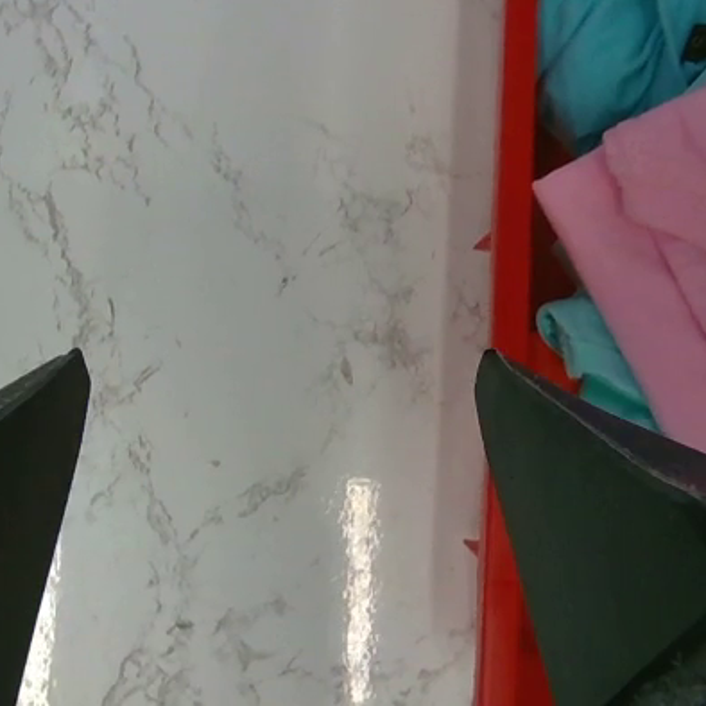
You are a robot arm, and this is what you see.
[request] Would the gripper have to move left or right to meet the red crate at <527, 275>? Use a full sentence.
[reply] Compared with the jaws, the red crate at <527, 275> is off to the right.
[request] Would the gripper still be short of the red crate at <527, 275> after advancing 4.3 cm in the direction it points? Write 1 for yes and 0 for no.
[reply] 1
